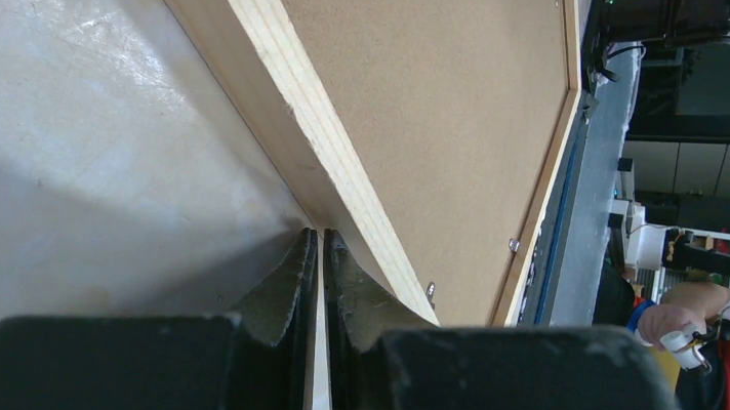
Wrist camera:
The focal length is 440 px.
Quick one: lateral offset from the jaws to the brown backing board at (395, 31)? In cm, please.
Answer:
Right by 2.9cm.
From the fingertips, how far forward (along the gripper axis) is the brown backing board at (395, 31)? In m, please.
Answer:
0.075m.
